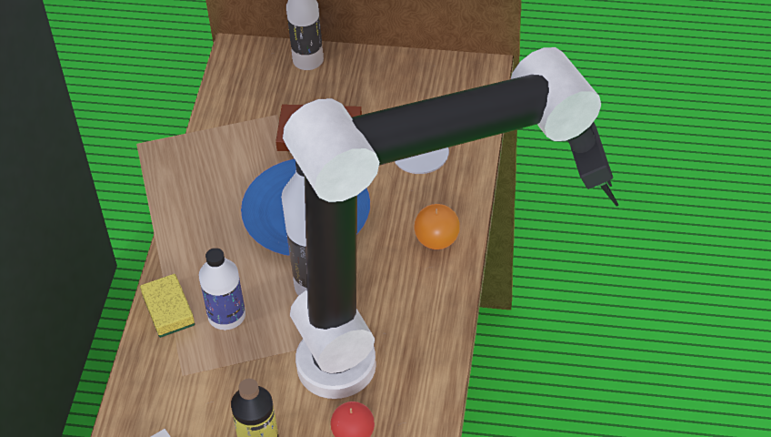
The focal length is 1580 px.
- Okay, the bottle at [222, 290] versus the spot at [105, 160]: which one's closer to the camera? Use a full sentence.
- Of the bottle at [222, 290] and the spot at [105, 160], the lower depth value goes to the bottle at [222, 290].
- The spot at [299, 39] or the spot at [302, 326]: which one is farther away from the camera? Use a full sentence.
- From the camera's viewpoint, the farther of the spot at [299, 39] and the spot at [302, 326] is the spot at [299, 39].
- what is distance of the sponge at [167, 305] to the camera
Use metres. Use a full sentence.
- The camera is separated from the sponge at [167, 305] by 2.67 metres.
- How far does the camera sit from the spot at [446, 207] (metres)? Use a full sentence.
- The distance between the lens and the spot at [446, 207] is 2.74 metres.
- dist the bottle at [222, 290] to the sponge at [167, 305] (metres)? Use a full sentence.
- The Euclidean distance from the bottle at [222, 290] to the sponge at [167, 305] measures 0.13 metres.
- Depth estimate for the spot at [458, 349], please. Use metres. Use a full sentence.
- The camera's distance to the spot at [458, 349] comes out to 2.63 metres.
- Please report the distance between the lens and the spot at [326, 183]. Use metres. Use a full sentence.
- Relative to the camera, the spot at [326, 183] sits at a depth of 2.18 metres.
- What's the distance to the spot at [321, 269] from the camera position (metres)? Use a full sentence.
- From the viewpoint of this photo, the spot at [321, 269] is 2.36 metres away.
